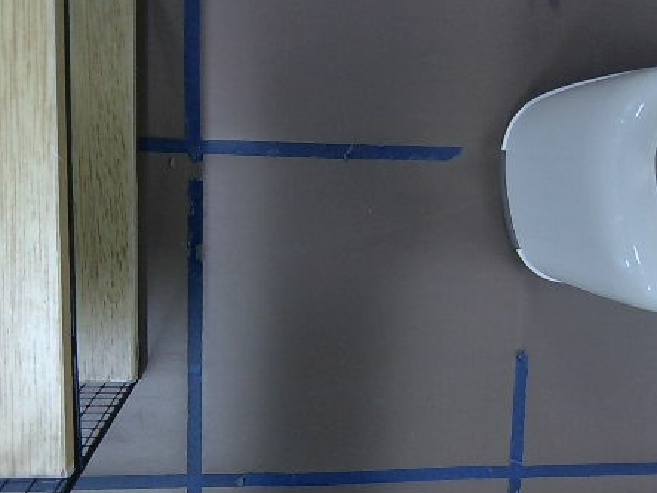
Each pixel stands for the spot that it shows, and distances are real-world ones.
**Please determine how far apart pixel [61, 462] and pixel [267, 217] are.**
0.218 m.

**For this image, is the camera closer to pixel [549, 398] or not, when compared with pixel [83, 15]?**
Nope.

**Next: depth of pixel [639, 394] minus depth of pixel [61, 462].**
0.206 m.

